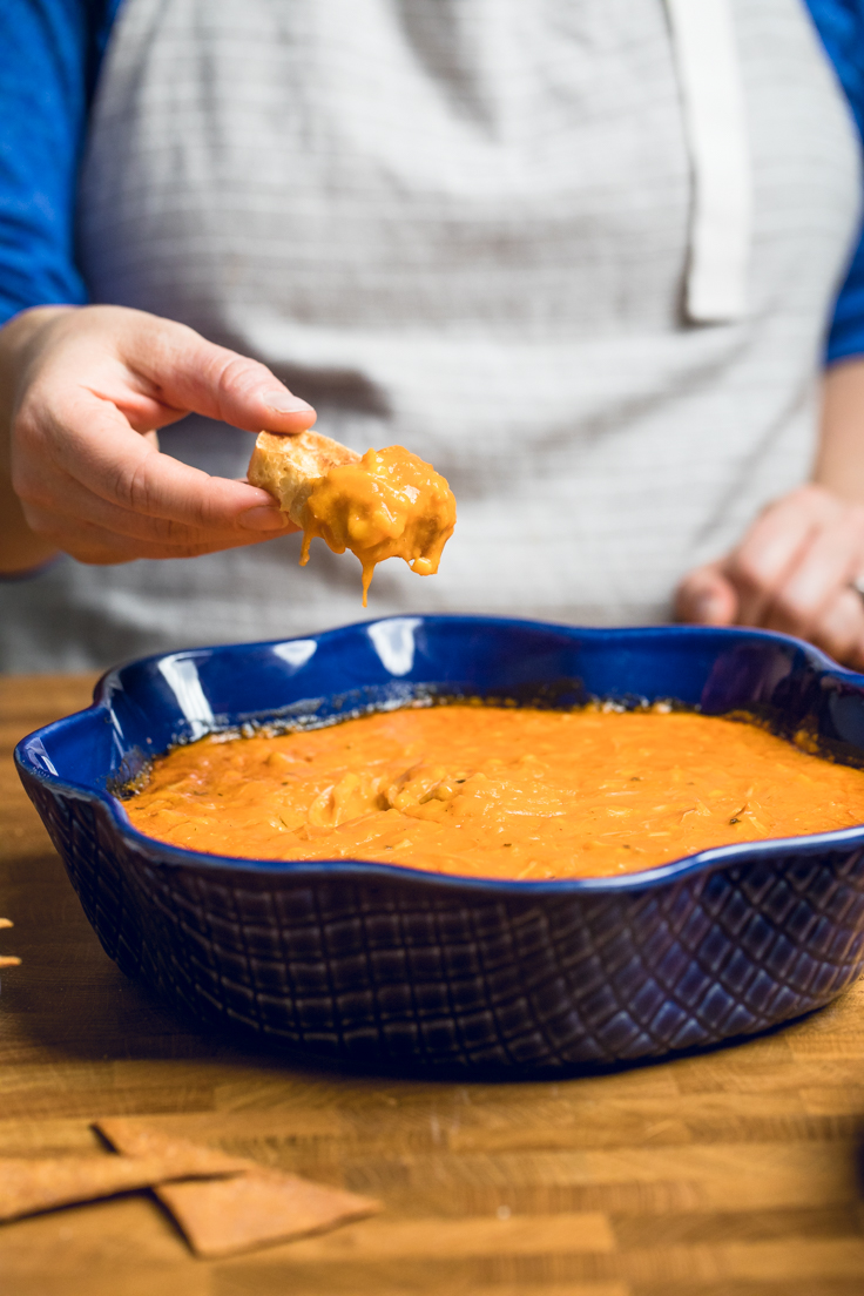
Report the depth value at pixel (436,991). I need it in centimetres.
Around 48.0 centimetres.
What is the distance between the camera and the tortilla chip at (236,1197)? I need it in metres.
0.452 metres from the camera.
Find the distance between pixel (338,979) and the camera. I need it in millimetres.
485 millimetres from the camera.
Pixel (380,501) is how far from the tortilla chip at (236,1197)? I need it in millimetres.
Straight line: 234 millimetres.
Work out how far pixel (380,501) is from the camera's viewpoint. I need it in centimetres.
Estimated at 57.9 centimetres.
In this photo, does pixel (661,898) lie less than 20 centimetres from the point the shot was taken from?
nope
